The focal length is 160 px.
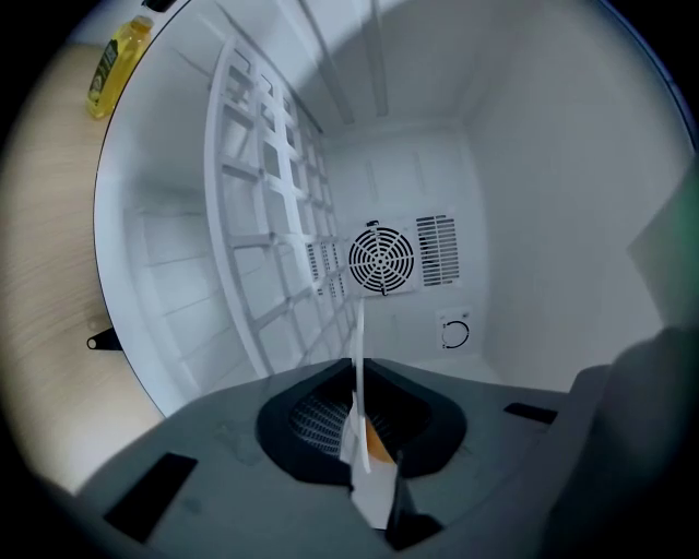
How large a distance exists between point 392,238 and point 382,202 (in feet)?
0.15

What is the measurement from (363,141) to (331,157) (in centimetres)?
4.4

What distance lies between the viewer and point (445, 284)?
191 millimetres

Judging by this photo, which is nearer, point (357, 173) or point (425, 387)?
point (425, 387)

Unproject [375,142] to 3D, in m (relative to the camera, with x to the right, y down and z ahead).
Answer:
(0.029, -0.168, 0.167)

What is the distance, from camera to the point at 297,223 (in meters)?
0.10

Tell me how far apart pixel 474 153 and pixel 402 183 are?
0.335 ft

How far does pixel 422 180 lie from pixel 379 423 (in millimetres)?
230

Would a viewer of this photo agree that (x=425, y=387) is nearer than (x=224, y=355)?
Yes

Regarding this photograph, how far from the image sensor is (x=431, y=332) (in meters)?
0.21

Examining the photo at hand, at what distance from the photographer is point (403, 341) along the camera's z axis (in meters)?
0.22

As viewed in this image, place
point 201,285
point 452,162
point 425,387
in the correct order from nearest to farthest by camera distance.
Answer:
point 425,387 → point 452,162 → point 201,285

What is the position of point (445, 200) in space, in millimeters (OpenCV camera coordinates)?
(111, -94, 170)

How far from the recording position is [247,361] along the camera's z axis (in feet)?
0.78

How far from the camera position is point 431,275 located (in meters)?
0.19

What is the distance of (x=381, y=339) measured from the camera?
221 mm

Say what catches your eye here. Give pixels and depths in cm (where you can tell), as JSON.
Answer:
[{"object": "fan grille", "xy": [382, 261], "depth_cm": 19.5}, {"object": "white plate", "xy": [359, 340]}, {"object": "white wire shelf", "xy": [274, 241]}]

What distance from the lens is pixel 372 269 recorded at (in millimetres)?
200
